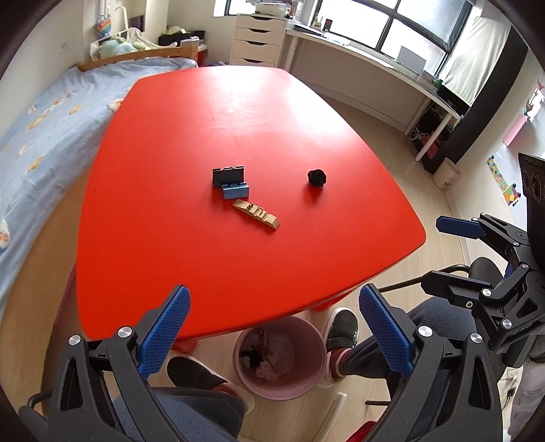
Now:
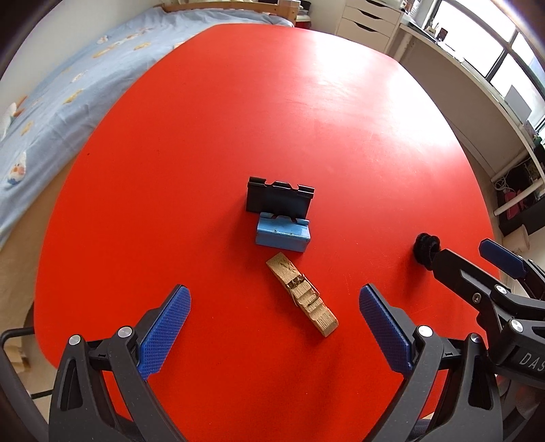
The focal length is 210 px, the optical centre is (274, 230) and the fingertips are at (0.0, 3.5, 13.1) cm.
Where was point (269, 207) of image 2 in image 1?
[224, 181]
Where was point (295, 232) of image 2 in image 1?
[241, 187]
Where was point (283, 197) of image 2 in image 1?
[230, 173]
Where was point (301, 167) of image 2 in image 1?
[234, 161]
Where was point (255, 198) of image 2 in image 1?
[217, 179]
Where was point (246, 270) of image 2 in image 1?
[224, 211]
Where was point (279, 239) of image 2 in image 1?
[234, 192]
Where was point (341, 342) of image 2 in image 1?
[284, 230]
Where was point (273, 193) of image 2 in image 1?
[225, 173]
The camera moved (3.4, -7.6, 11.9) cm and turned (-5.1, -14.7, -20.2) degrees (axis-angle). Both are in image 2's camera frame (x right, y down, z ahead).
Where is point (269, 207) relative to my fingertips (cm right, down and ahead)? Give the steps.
Match in image 1: (224, 181)
Lens distortion: too large to triangulate
Depth ≈ 13.2 cm
Right of the camera = (x - centre x) · depth / focal length = (269 - 274) · 13.2 / 210 = -0.3 cm
Down from the camera = (y - centre y) · depth / focal length = (207 - 230) · 13.2 / 210 = -1.4 cm
Offset = (right, down, depth) - fingertips = (-0.3, -1.4, 13.2) - (0.0, 3.5, 13.1) = (-0.3, -4.9, 0.1) cm
Between the fingers? no
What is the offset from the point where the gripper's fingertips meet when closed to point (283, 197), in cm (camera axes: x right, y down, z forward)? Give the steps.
Match in image 1: (230, 173)
Lens distortion: too large to triangulate
Depth ≈ 12.5 cm
Right of the camera = (x - centre x) · depth / focal length = (283 - 274) · 12.5 / 210 = 0.5 cm
Down from the camera = (y - centre y) · depth / focal length = (197 - 230) · 12.5 / 210 = -2.0 cm
Offset = (right, down, depth) - fingertips = (0.5, -2.0, 12.5) - (0.0, 3.5, 13.1) = (0.5, -5.5, -0.6) cm
Between the fingers? no
